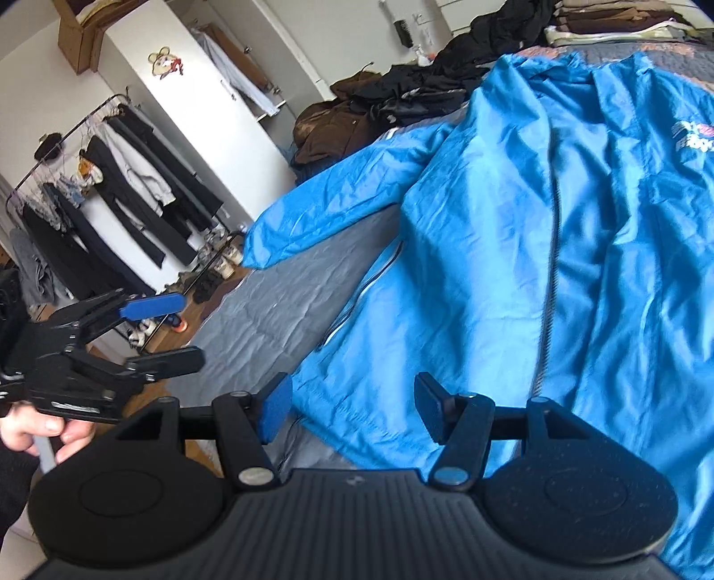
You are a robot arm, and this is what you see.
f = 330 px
### Depth-wise, the point at (x=489, y=270) or the point at (x=225, y=110): which comes first? Reply in plain English.
It looks like the point at (x=489, y=270) is nearer.

### Along the viewing direction, how far away is the point at (x=255, y=193)? I need it in m. A rough figure will do. Reply in plain English.
I'd say 1.9 metres.

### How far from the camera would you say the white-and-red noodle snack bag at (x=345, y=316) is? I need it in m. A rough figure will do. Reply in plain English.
I can't tell, because I don't see any white-and-red noodle snack bag.

### Locate a blue jacket with one point.
(x=491, y=250)

